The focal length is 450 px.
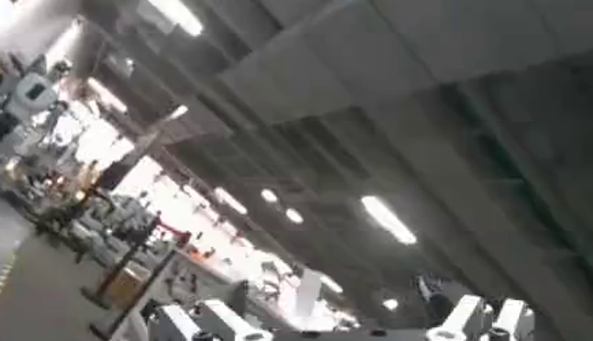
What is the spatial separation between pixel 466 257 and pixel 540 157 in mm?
2725

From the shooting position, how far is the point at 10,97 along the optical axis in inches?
181.02

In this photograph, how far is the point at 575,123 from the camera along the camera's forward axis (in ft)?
12.476

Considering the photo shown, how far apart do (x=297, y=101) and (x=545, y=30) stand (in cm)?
316.7

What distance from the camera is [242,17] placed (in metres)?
5.408

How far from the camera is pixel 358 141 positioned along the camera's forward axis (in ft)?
19.405

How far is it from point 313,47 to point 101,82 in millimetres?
6201

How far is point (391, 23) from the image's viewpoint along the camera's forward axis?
3.350 metres

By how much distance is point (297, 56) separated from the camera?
459.4 cm

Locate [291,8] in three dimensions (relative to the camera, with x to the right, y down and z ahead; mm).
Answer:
(-43, -1661, 4707)

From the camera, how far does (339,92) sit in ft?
15.013

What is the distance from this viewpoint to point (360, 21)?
11.601 feet

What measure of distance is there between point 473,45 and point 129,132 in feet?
24.109

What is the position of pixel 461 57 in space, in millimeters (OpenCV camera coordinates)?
(1161, -791, 3150)

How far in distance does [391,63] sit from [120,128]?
665.2 cm

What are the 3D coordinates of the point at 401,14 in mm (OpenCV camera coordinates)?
(748, -1112, 3219)

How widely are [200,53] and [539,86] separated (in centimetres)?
501.1

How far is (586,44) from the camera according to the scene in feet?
8.026
